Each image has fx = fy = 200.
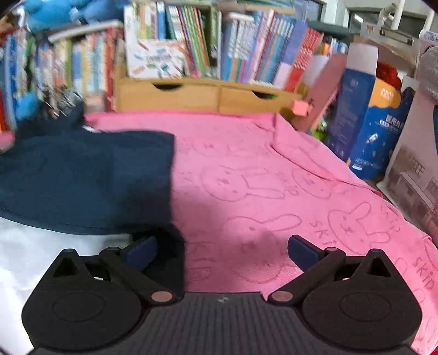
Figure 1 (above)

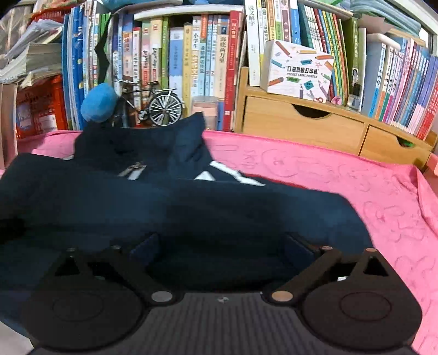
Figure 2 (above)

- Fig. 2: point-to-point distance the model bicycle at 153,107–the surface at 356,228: 367 mm
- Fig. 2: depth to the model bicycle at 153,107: 347 mm
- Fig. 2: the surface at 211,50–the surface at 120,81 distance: 179 mm
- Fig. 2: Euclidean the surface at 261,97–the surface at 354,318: 325 mm
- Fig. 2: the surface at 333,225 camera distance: 156 mm
